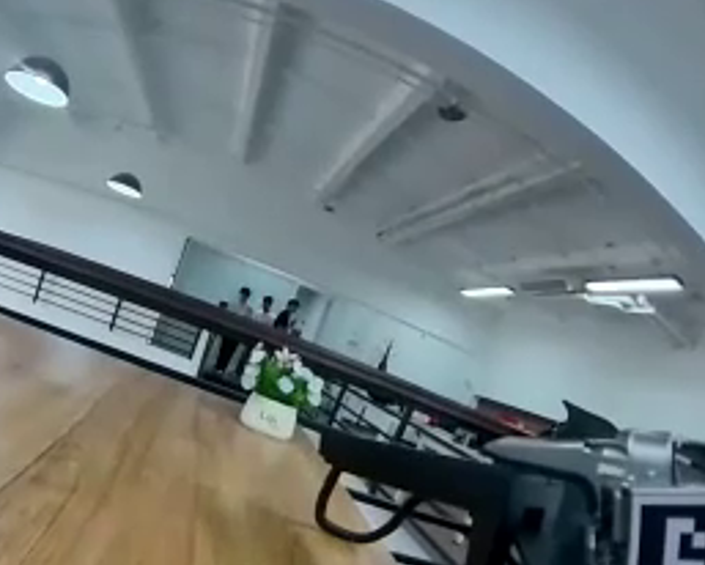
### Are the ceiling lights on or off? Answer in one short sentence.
The ceiling lights are on.

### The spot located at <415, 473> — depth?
roughly 31 cm

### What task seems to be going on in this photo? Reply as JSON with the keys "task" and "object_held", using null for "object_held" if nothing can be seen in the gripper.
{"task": "unclear; the camera is looking across a wooden surface towards a flower pot and a railing", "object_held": null}

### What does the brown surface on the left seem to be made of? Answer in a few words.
Wood, or a wood-look material

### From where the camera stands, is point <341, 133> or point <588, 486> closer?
point <588, 486>

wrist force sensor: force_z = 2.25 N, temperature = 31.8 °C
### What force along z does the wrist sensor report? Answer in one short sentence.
The wrist sensor reports a z force of 2.25 N.

